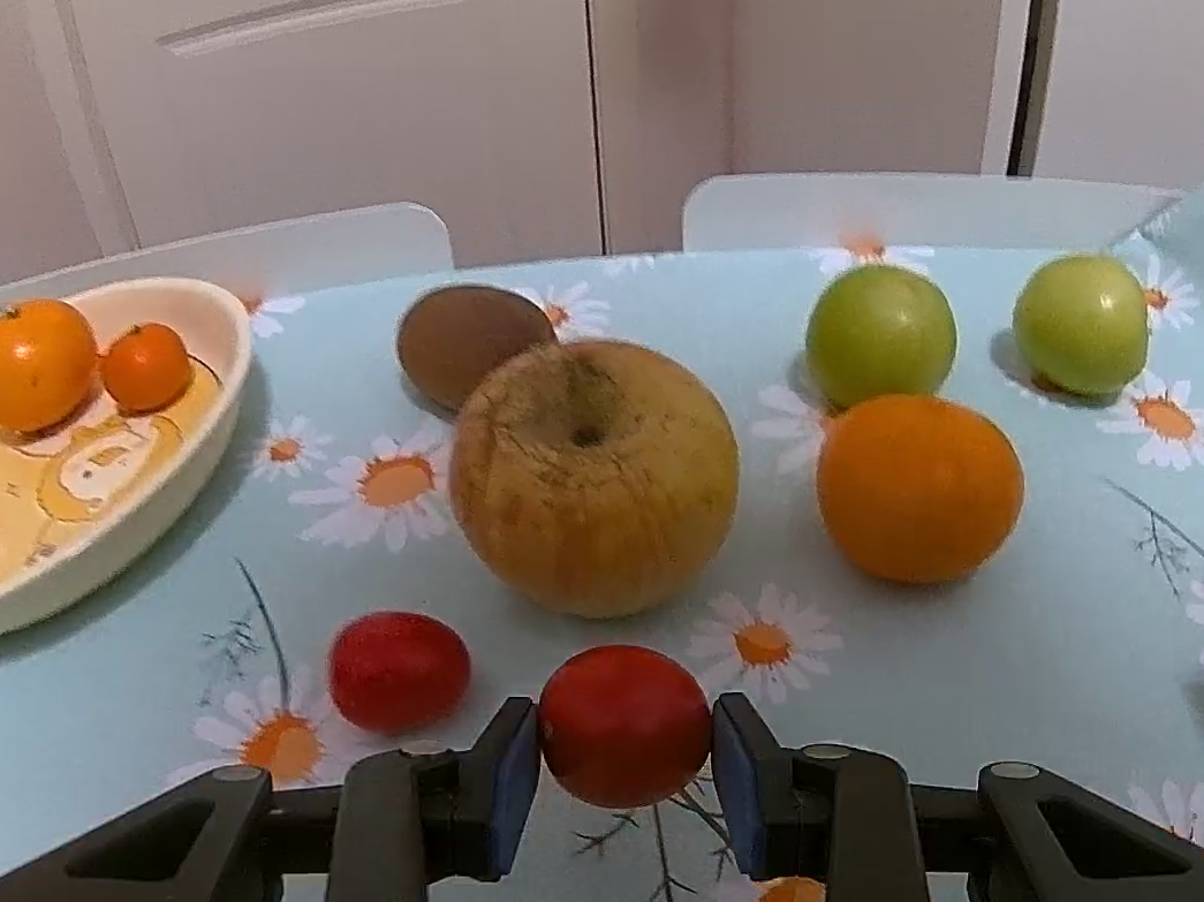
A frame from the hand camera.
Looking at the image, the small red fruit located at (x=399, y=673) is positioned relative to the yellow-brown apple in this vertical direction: down.
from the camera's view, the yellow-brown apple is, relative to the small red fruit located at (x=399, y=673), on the right.
